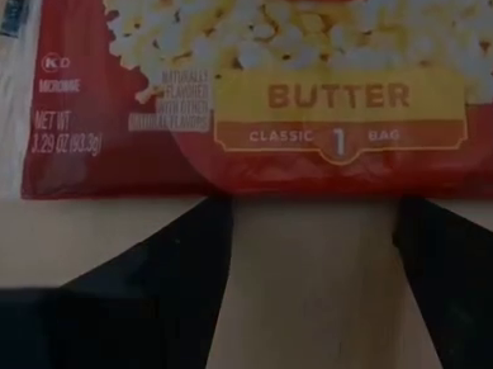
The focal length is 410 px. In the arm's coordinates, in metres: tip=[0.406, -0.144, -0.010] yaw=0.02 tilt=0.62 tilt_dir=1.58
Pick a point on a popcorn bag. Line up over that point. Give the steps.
Popcorn bag: pixel (260, 52)
Where the gripper would land: (321, 216)
Offset right in the image: about -0.016 m
Offset up in the image: about 0.038 m
Image right, in the arm's axes = (cos(yaw), sin(yaw)) = (cos(0.02), sin(0.02)) = (1.000, 0.020)
Image up, in the arm's axes = (-sin(yaw), cos(yaw)) = (-0.020, 1.000)
Move = offset right * image right + offset up * image up = -0.016 * (1.000, 0.020) + 0.038 * (-0.020, 1.000) = (-0.017, 0.038) m
Goal = tip + move = (0.406, -0.144) + (-0.017, 0.038) = (0.389, -0.106) m
Distance to move = sqrt((-0.017)^2 + 0.038^2) = 0.042 m
Lined up to begin with (within 0.02 m)? 0.042 >= 0.02, so no
